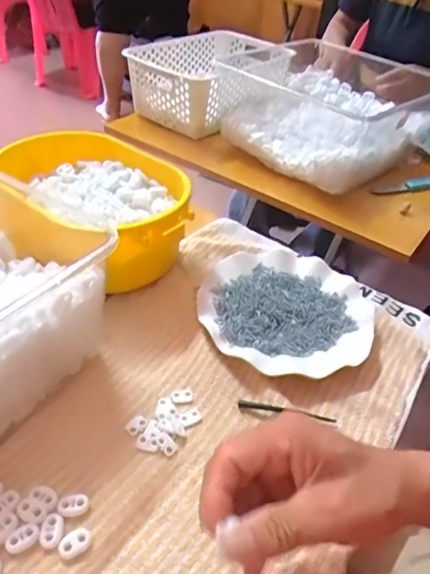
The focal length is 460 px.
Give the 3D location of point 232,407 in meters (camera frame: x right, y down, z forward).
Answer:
(0.016, 0.109, 0.415)

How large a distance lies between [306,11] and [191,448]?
2330mm

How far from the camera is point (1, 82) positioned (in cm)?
225.1

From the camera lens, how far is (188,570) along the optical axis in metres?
0.317

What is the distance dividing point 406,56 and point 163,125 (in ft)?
2.746

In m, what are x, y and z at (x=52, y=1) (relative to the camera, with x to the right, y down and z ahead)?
(-0.744, -1.305, 2.108)

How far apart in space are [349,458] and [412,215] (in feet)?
2.258

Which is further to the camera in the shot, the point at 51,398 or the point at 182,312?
the point at 182,312

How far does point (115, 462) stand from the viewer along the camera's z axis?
1.214 ft

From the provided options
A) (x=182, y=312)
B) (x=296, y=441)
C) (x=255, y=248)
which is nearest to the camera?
(x=296, y=441)

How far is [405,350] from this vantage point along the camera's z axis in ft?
1.609

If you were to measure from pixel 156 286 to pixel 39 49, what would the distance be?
2467 mm

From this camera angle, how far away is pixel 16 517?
328 millimetres

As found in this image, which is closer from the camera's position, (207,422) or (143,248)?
(207,422)

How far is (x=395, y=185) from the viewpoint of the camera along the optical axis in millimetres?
836

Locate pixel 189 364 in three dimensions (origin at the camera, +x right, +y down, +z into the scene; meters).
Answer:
(-0.025, 0.077, 0.455)

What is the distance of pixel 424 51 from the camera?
1254 mm

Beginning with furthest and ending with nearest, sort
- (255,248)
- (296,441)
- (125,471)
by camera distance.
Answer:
(255,248) → (125,471) → (296,441)

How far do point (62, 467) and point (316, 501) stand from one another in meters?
0.214

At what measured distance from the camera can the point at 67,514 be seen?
1.094 ft

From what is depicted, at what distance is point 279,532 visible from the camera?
0.789ft

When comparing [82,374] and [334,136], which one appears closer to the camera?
[82,374]

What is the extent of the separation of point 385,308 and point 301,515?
34.1cm
